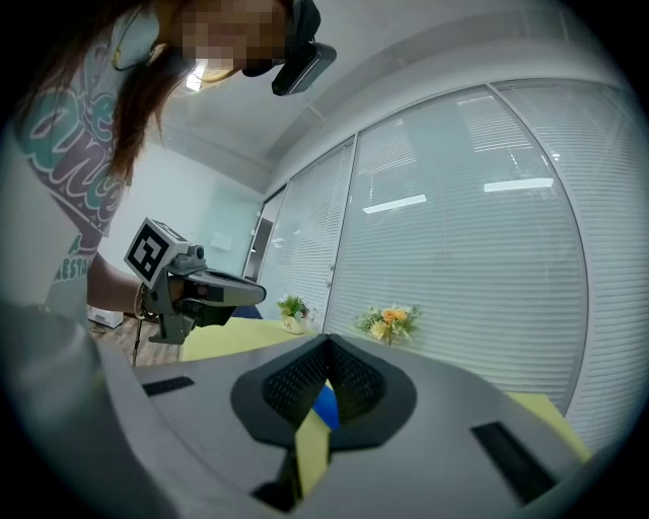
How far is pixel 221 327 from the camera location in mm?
508

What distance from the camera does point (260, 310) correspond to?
1.378 m

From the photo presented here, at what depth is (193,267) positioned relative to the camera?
171 millimetres

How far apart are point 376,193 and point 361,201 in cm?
10.0

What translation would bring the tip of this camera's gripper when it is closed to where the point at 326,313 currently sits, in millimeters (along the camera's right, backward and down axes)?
(0, -679, 232)

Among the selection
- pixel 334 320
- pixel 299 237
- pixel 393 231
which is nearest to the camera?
pixel 393 231

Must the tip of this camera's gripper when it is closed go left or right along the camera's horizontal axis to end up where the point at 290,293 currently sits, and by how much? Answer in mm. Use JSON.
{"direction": "left", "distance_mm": 259}

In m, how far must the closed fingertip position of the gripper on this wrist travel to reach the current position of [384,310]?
0.504

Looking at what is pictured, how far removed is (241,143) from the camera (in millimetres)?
2262

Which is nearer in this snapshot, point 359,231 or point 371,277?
point 371,277

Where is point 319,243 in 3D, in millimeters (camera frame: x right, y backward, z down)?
(-48, -1001, -107)

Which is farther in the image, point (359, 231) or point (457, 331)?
point (359, 231)

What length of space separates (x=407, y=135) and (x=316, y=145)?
1.235 meters

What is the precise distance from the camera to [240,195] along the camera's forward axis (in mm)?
2285

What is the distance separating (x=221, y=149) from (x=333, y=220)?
273.1 cm

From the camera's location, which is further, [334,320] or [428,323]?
[334,320]

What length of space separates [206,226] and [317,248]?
1993 mm

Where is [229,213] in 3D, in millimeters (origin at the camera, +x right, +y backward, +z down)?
(-1554, -2146, -744)

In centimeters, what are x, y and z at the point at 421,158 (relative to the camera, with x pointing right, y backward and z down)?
(47.7, -62.2, -51.5)

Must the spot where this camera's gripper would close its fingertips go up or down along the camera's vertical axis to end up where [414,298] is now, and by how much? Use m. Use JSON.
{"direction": "down", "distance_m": 0.091}

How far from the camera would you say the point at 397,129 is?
2.590 ft

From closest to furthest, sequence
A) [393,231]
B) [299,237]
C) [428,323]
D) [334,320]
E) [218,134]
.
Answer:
[428,323] → [393,231] → [334,320] → [299,237] → [218,134]

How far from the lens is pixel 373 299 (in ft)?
2.073

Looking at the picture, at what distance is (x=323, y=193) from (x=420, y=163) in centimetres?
73.5

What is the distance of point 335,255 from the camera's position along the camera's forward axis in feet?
2.808

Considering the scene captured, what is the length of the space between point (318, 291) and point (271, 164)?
2.936m

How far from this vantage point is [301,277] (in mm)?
1036
